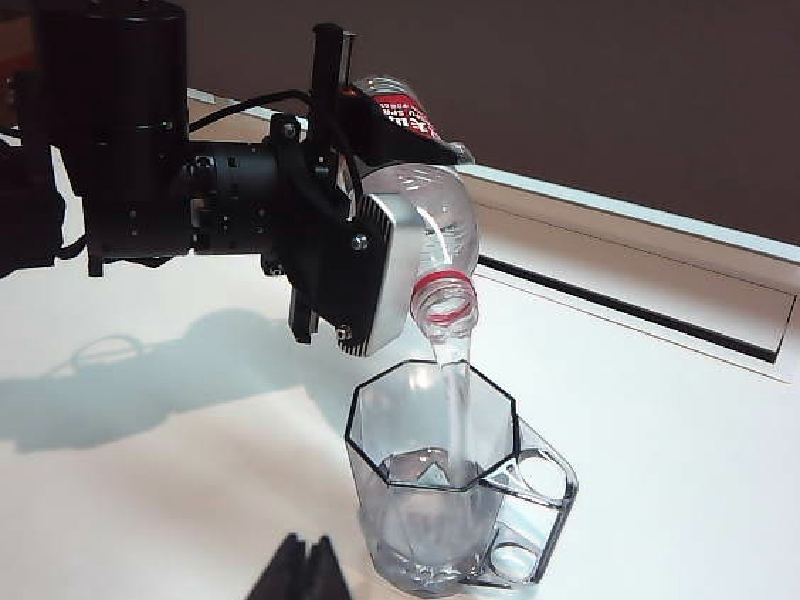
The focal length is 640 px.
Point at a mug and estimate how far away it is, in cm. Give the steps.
Location: (440, 534)
Endpoints: (357, 493), (561, 456)
Size in the image = √((561 - 357)² + (493 - 456)²) = 207 px
Physical size ≈ 9.4 cm
Depth = focal length · physical size / size in the image = 640 · 9.4 / 207 = 29.1 cm
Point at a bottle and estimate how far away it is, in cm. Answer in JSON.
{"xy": [443, 300], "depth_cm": 29.0}
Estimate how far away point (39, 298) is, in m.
0.551
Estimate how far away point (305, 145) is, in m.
0.323
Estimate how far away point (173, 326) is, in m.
0.517
